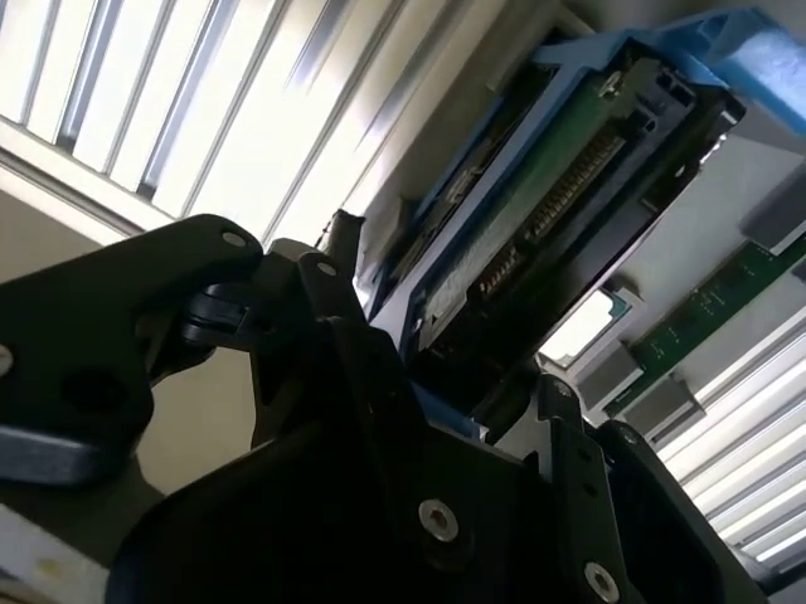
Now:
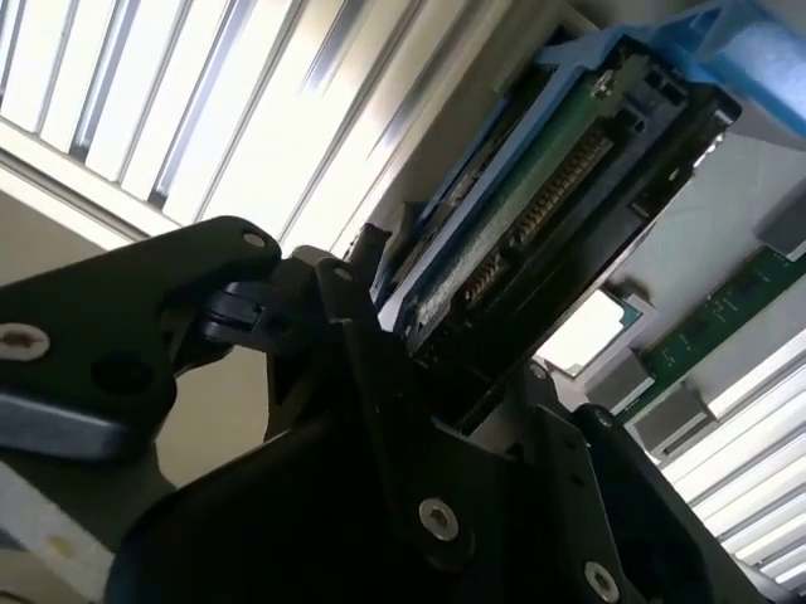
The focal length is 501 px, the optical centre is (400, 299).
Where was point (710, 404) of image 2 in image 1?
[696, 394]
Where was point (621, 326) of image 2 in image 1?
[610, 318]
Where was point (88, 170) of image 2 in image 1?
[76, 161]
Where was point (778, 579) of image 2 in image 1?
[759, 557]
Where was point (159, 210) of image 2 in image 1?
[148, 202]
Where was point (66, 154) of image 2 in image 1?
[52, 144]
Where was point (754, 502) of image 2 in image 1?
[736, 486]
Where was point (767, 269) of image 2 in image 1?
[752, 264]
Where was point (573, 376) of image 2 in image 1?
[564, 367]
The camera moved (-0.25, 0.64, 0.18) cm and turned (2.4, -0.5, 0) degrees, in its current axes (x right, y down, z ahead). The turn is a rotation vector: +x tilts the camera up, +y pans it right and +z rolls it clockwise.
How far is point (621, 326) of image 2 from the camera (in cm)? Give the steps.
Match in image 1: (610, 318)
Lens distortion: small
Corrected for the turn = (610, 318) rotated by (-2.4, 0.5, 0) degrees = (616, 339)
Parallax in y = 339 - 326 = 13 px
Pixels from centre = 339 - 299 = 40 px
Depth = (focal length * move down - pixels from centre * move ahead) / parallax = (501 * 0.64 - 40 * 0.18) / 13 = (320.64 - 7.2) / 13 = 313.44 / 13 = 24.1 cm
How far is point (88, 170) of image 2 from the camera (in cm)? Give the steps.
Match in image 1: (76, 161)
Lens distortion: small
Corrected for the turn = (76, 161) rotated by (-2.4, 0.5, 0) degrees = (86, 184)
Parallax in y = 184 - 170 = 14 px
Pixels from centre = 184 - 299 = -115 px
Depth = (focal length * move down - pixels from centre * move ahead) / parallax = (501 * 0.64 - (-115) * 0.18) / 14 = (320.64 - (-20.7)) / 14 = 341.34 / 14 = 24.4 cm
